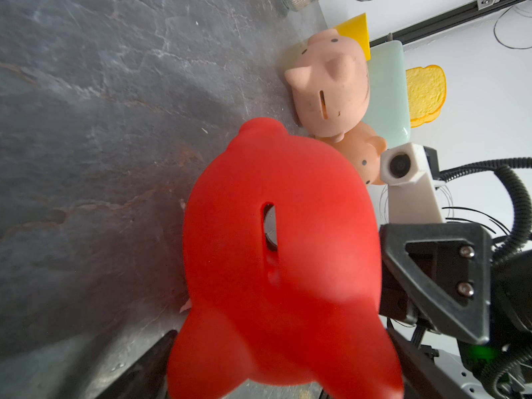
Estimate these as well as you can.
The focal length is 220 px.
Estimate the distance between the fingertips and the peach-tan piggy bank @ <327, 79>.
25.0 cm away.
